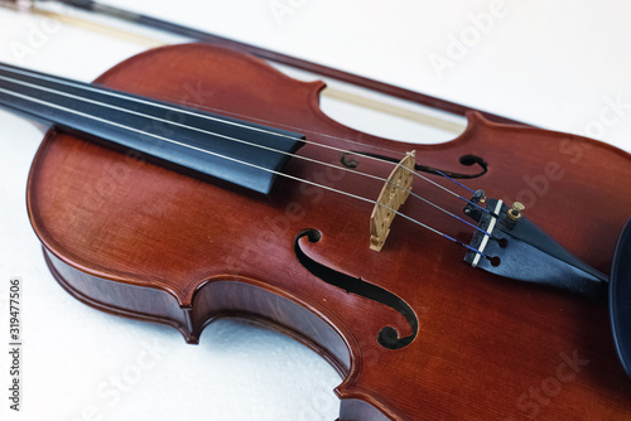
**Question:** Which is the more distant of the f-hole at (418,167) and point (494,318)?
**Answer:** The f-hole at (418,167)

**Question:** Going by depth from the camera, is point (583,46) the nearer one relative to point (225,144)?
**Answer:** No

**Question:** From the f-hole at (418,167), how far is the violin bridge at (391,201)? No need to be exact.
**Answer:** About 32 mm

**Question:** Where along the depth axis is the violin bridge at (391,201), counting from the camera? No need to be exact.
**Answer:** About 302 mm

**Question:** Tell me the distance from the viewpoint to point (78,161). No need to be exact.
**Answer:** About 339 mm

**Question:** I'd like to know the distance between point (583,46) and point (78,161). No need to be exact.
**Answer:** About 247 mm

